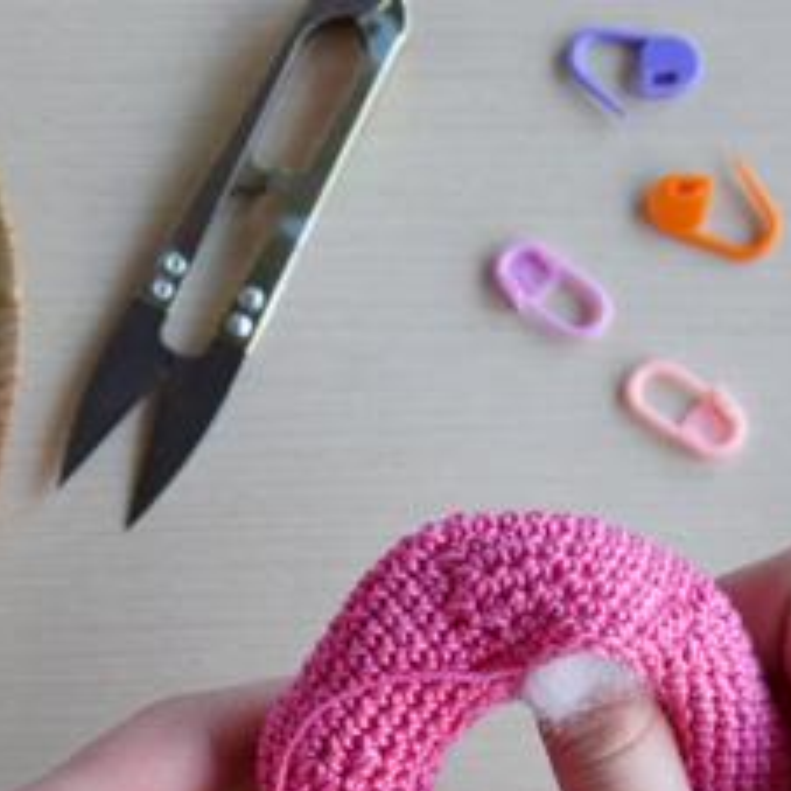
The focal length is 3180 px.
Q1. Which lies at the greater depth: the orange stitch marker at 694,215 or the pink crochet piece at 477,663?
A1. Between the pink crochet piece at 477,663 and the orange stitch marker at 694,215, the one that lies farther from the camera is the orange stitch marker.

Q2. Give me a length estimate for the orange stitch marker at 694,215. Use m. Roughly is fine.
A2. The actual length of the orange stitch marker at 694,215 is close to 0.02 m.

